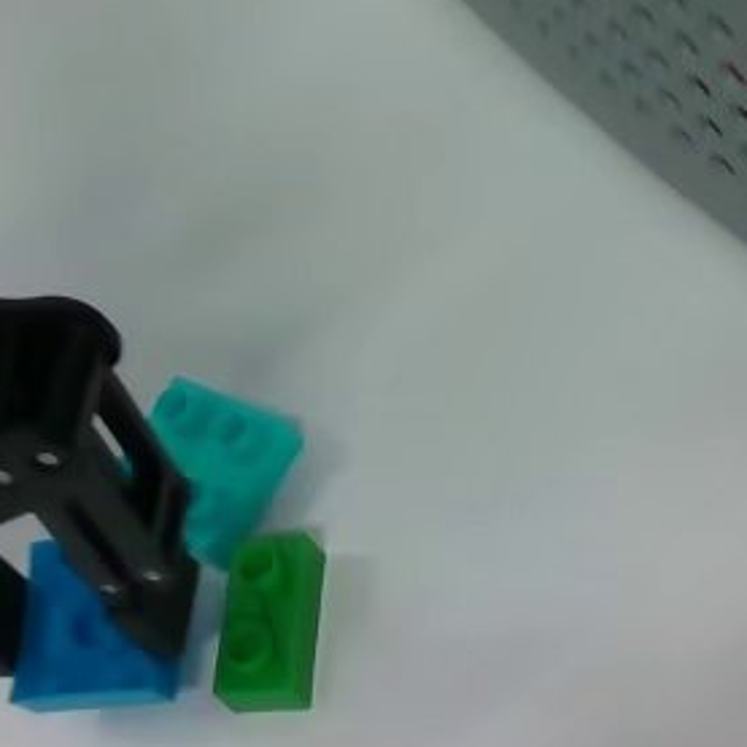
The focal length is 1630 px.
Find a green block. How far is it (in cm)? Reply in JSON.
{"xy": [262, 672], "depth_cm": 29.2}
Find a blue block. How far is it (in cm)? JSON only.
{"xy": [76, 664], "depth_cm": 30.2}
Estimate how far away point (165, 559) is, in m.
0.276
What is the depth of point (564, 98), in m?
0.348
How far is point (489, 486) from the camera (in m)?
0.304
